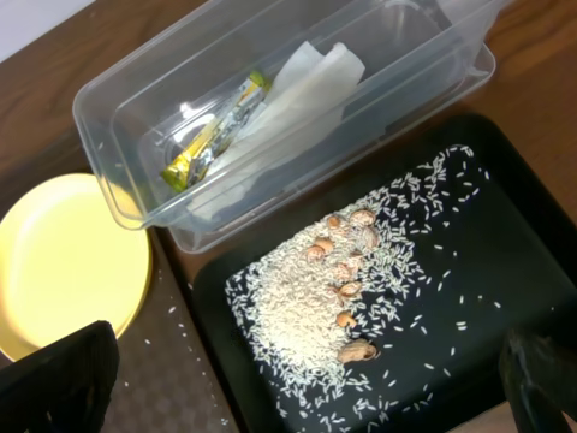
### Which direction, right or left, would a camera pan that heads away from the yellow plate at (65, 266)?
right

### After the wrist spins the camera 360 degrees about its viewing axis, where does the dark serving tray at (528, 264) appear, left or right?
right

### If you cut the picture in two and binned the half with the yellow plate at (65, 266), which half, left or right, did you bin?
left

